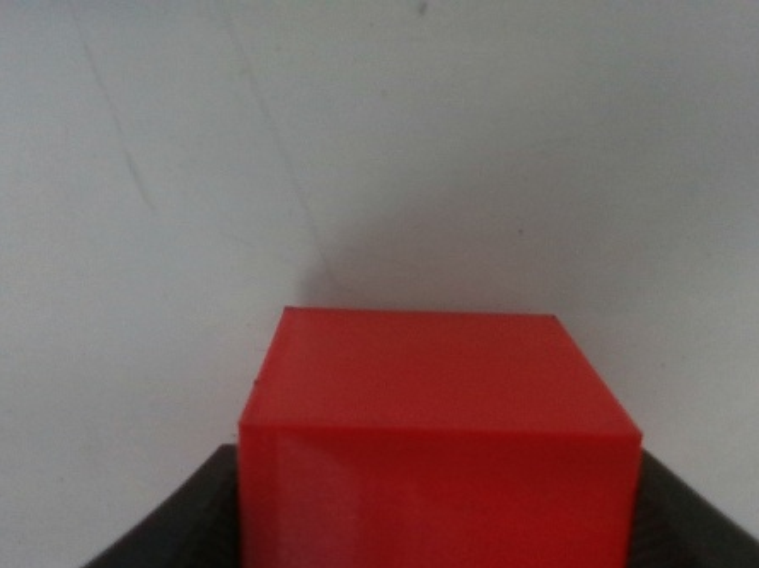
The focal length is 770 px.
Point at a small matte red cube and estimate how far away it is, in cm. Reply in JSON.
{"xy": [442, 437], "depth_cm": 9.3}
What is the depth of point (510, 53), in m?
0.129
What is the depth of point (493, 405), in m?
0.100
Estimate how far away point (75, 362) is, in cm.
13.4
